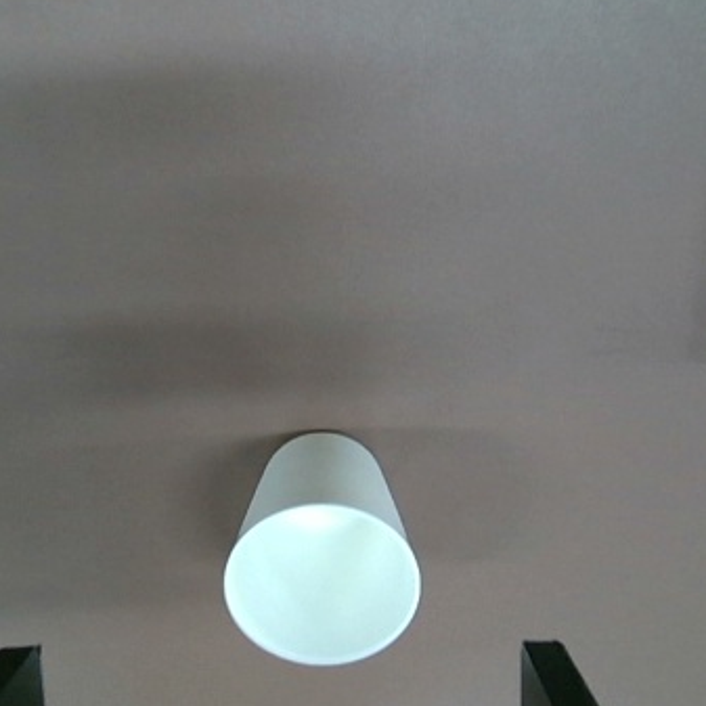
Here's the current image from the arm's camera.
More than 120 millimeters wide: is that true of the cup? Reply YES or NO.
NO.
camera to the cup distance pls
Around 359 millimeters.
